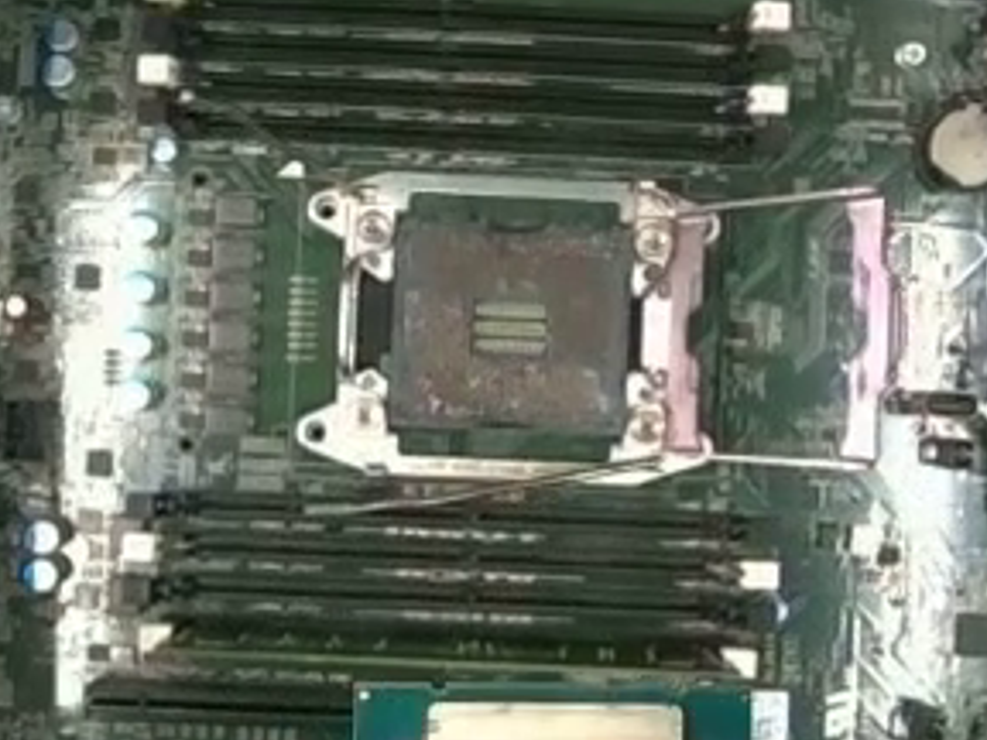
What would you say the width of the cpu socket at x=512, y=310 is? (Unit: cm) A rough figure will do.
9 cm
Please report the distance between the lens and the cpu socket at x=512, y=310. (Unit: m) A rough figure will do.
Maybe 0.34 m.
